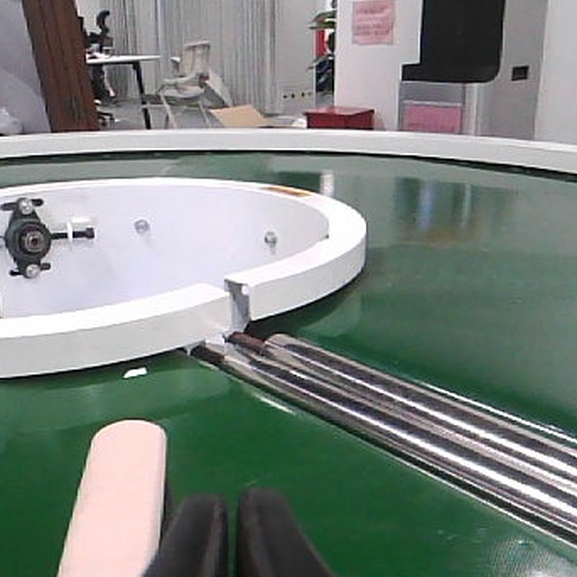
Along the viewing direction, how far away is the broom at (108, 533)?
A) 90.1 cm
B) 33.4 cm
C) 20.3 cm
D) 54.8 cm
B
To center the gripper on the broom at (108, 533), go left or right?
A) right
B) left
B
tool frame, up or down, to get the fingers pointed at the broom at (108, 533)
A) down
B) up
A
